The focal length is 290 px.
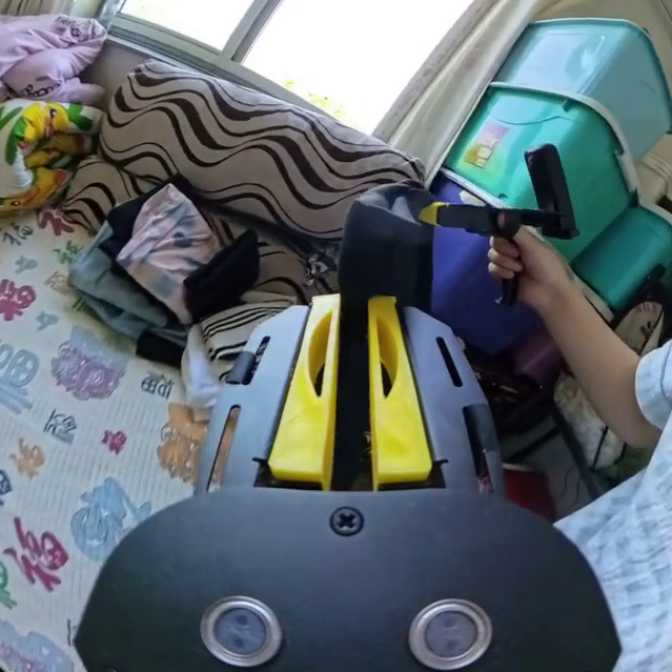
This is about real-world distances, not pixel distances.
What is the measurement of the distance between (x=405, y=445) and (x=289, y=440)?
0.093 feet

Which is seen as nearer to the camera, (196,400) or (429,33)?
(196,400)

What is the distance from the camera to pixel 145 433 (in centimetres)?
38.0

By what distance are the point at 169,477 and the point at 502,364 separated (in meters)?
0.641

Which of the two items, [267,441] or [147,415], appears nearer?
[267,441]

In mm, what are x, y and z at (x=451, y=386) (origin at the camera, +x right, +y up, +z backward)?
(33, -15, -81)

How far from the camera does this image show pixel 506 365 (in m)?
0.581

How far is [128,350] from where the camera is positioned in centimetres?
44.1

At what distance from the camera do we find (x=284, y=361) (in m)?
0.091

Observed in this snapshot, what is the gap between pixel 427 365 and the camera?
0.088 m

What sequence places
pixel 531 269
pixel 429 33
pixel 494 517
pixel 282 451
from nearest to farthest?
1. pixel 494 517
2. pixel 282 451
3. pixel 531 269
4. pixel 429 33

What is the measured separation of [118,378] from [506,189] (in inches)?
31.32

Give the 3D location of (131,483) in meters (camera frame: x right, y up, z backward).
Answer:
(-0.276, -0.209, -0.326)

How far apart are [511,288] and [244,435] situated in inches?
13.17

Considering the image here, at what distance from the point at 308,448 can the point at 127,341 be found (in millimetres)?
522

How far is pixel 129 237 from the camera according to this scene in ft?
1.360

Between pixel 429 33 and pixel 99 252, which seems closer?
pixel 99 252

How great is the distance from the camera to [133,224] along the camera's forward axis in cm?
40.9

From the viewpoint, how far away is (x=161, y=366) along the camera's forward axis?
0.463 m

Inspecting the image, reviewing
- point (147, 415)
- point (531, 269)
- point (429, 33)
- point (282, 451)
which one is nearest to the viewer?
point (282, 451)

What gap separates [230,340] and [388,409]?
0.435 metres

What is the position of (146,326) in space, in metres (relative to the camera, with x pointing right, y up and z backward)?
(-0.339, 0.007, -0.471)

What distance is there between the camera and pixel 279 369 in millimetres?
89
